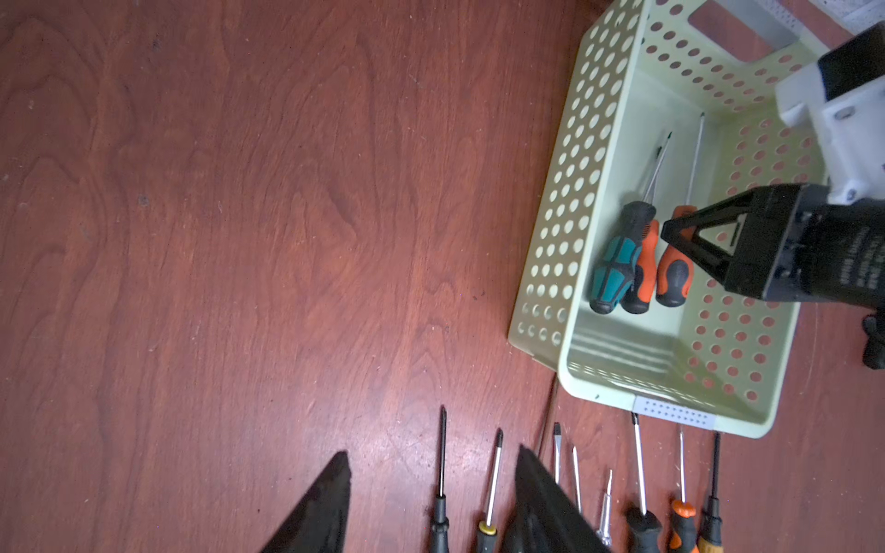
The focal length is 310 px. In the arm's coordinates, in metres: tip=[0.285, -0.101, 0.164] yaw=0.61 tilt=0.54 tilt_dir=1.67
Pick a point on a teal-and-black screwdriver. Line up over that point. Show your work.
Teal-and-black screwdriver: pixel (616, 267)
Where the gripper would land: (382, 350)
Offset right in the picture ≈ 0.193 m
Offset up in the picture ≈ 0.060 m
Picture right, in the arm's axes = (cos(yaw), sin(yaw)) = (cos(0.61), sin(0.61)) = (0.820, 0.573)
Picture up, in the arm's axes = (-sin(yaw), cos(yaw)) = (-0.573, 0.820)
Move = offset right · picture right + offset up · picture up = 0.193 · (0.820, 0.573) + 0.060 · (-0.573, 0.820) = (0.124, 0.160) m
Goal = tip + move = (0.285, -0.101) + (0.124, 0.160) = (0.409, 0.059) m
Distance to move = √(0.124² + 0.160²) = 0.202 m
Lined up before moving (within 0.02 m)? 0.202 ≥ 0.02, so no
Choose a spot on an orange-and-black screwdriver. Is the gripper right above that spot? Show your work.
Orange-and-black screwdriver: pixel (648, 254)
Where the gripper would land: (382, 350)
Offset right in the picture ≈ 0.238 m
Offset up in the picture ≈ 0.073 m
Picture right, in the arm's axes = (cos(yaw), sin(yaw)) = (cos(0.61), sin(0.61)) = (0.820, 0.573)
Picture up, in the arm's axes = (-sin(yaw), cos(yaw)) = (-0.573, 0.820)
Move = offset right · picture right + offset up · picture up = 0.238 · (0.820, 0.573) + 0.073 · (-0.573, 0.820) = (0.153, 0.196) m
Goal = tip + move = (0.285, -0.101) + (0.153, 0.196) = (0.438, 0.095) m
Distance to move = √(0.153² + 0.196²) = 0.249 m
Lined up (within 0.02 m)? 0.249 ≥ 0.02, so no
